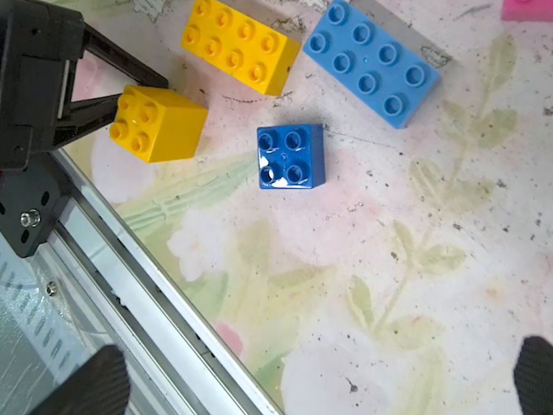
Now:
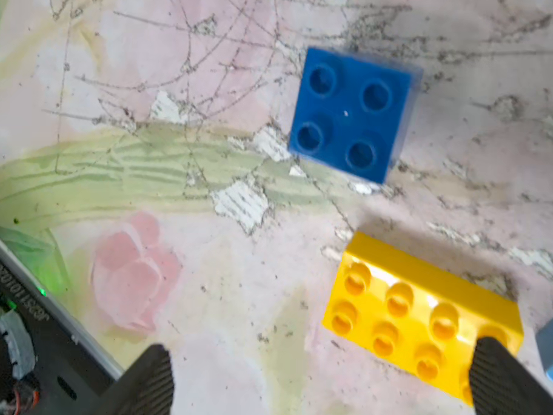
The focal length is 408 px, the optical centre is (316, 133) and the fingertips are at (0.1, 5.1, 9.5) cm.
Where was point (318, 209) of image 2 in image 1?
out of view
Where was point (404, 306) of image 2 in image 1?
[228, 23]
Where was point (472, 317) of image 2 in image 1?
[269, 31]
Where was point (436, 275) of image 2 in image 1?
[255, 16]
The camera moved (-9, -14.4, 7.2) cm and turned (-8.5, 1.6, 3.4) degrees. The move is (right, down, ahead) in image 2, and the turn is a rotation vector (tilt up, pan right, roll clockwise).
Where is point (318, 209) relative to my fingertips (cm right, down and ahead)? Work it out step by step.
In image 1: out of view, so can't triangulate
Depth ≈ 17.0 cm
Right of the camera ≈ 0.1 cm
Down from the camera ≈ 2.9 cm
Offset = (right, down, depth) - fingertips = (0.1, 2.9, 17.0) - (0.1, 5.1, 9.5) = (0.0, -2.2, 7.5) cm
Between the fingers? no
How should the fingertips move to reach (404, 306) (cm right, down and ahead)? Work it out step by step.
In image 1: (228, 23)
Lens distortion: small
Corrected for the turn = (228, 23) rotated by (8.5, -1.6, -3.4) degrees = (202, -40)
Parallax in y = -40 - 306 = -346 px
Pixels from centre = -40 - 133 = -173 px
Depth = (focal length × move down - pixels from centre × move ahead) / parallax = (408 × (-14.4) - (-173) × 7.2) / (-346) = (-5875.2 - (-1245.6)) / (-346) = -4629.6 / (-346) = 13.4 cm
Right of the camera ≈ 2.9 cm
Down from the camera ≈ 5.3 cm
Offset = (right, down, depth) - fingertips = (2.9, 5.3, 13.4) - (0.1, 5.1, 9.5) = (2.8, 0.2, 3.9) cm
Between the fingers? no
